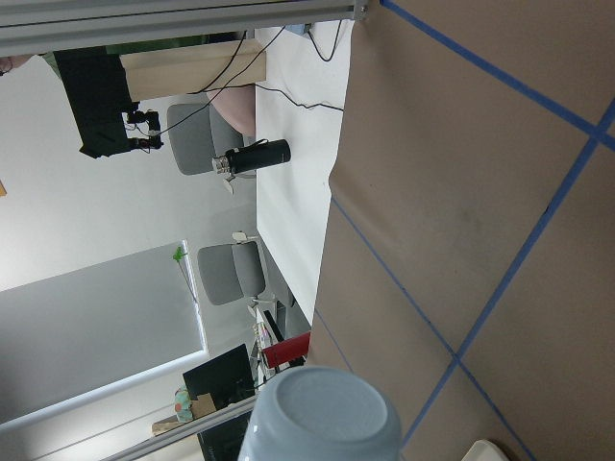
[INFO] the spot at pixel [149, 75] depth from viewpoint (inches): 47.3
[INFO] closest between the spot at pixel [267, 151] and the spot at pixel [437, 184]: spot at pixel [437, 184]
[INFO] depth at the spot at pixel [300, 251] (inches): 58.6
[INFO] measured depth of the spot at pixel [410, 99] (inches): 23.7
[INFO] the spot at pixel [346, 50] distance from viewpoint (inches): 35.8
